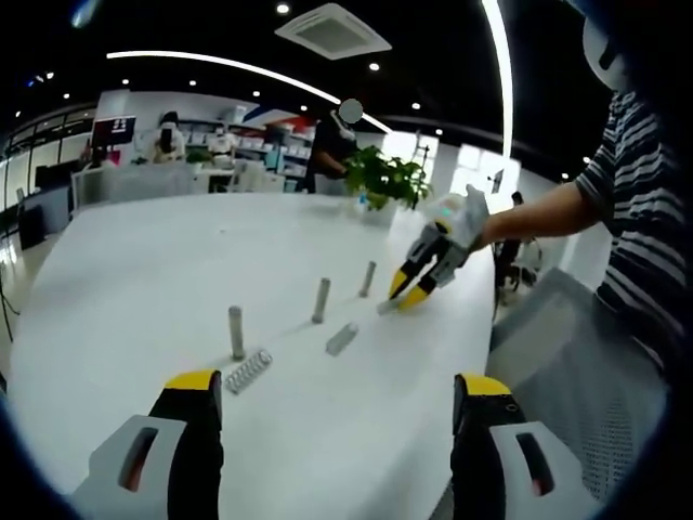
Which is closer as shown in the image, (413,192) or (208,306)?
(208,306)

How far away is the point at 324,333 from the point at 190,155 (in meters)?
3.781

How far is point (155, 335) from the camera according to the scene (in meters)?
0.179

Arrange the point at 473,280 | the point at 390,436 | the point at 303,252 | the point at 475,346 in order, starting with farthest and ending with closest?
1. the point at 473,280
2. the point at 303,252
3. the point at 475,346
4. the point at 390,436

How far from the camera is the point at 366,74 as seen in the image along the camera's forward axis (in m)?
2.867

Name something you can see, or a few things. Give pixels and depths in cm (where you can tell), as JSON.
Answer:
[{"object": "ceiling vent", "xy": [332, 31]}, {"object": "curved light strip", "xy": [218, 61]}, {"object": "potted plant", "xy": [386, 179], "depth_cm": 86.3}]

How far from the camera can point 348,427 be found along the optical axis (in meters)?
0.156

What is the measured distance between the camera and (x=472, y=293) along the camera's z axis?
0.476 metres

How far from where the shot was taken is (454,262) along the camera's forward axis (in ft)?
0.992

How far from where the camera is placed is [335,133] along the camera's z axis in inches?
55.45

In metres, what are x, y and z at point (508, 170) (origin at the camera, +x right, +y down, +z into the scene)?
(3.283, -1.954, 3.379)

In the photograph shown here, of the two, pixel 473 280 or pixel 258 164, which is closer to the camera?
pixel 473 280

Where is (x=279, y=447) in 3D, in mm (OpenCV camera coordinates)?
(-46, 131, 126)

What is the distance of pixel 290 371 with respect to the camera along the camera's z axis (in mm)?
200

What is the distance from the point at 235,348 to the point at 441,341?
0.848ft

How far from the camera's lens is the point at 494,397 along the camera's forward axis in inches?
2.80

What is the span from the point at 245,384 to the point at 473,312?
15.71 inches

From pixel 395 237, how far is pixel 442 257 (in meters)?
0.483
